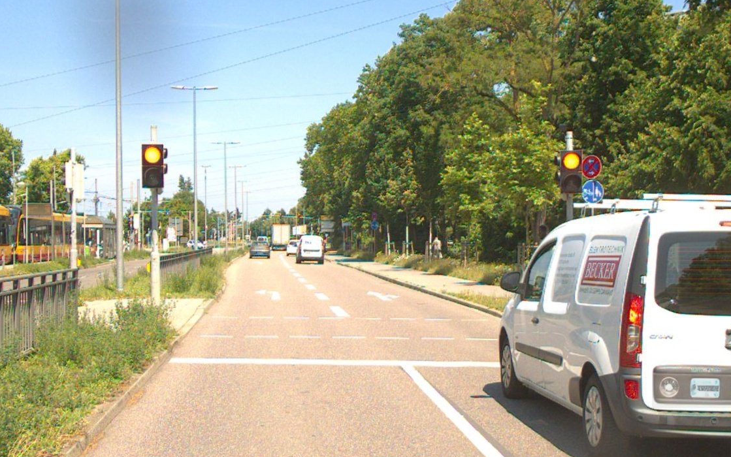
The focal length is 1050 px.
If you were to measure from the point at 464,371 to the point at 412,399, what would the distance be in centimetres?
225

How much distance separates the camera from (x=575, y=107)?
1977 inches

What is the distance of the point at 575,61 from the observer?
5264cm

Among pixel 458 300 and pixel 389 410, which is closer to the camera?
pixel 389 410

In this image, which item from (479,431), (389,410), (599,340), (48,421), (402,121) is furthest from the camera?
(402,121)

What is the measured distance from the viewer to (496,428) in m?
8.83

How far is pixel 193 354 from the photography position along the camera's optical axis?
13965mm

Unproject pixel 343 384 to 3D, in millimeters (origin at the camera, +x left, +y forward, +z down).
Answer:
(242, 11293, 1599)

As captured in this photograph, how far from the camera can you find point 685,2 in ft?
69.1

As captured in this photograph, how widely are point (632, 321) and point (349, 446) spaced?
7.53 feet

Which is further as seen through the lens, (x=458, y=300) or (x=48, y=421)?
(x=458, y=300)

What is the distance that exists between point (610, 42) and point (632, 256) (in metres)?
43.0

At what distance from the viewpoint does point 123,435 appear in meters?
8.12

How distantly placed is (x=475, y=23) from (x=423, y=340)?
32479 millimetres

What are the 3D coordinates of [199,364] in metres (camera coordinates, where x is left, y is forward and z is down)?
(2.03, 12.82, 1.59)

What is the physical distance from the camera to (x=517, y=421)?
919cm

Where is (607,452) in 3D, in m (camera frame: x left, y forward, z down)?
(-1.71, 7.52, 1.52)

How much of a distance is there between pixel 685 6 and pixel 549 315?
13.7 metres

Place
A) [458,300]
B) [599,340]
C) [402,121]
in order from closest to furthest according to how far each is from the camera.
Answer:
1. [599,340]
2. [458,300]
3. [402,121]

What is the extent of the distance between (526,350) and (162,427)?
3565mm

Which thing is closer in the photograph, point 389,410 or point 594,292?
point 594,292

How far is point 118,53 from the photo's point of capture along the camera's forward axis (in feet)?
85.6

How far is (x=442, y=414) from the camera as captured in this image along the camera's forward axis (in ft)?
30.8
